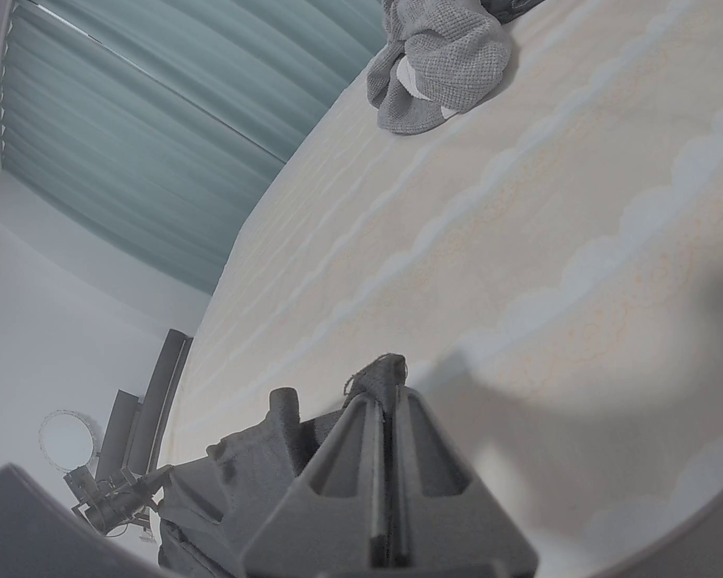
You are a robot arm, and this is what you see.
Which is the closer of the two, pixel column 223, row 61 or pixel column 196, row 390?
Answer: Pixel column 196, row 390.
Give me the range from the camera to pixel column 332, row 74.
Answer: 108.6 cm.
What's farther from the viewpoint: pixel column 293, row 306 or pixel column 536, row 238?
Answer: Pixel column 293, row 306.
Do you think pixel column 181, row 297 or pixel column 461, row 276 is closer to the camera?
Answer: Pixel column 461, row 276.
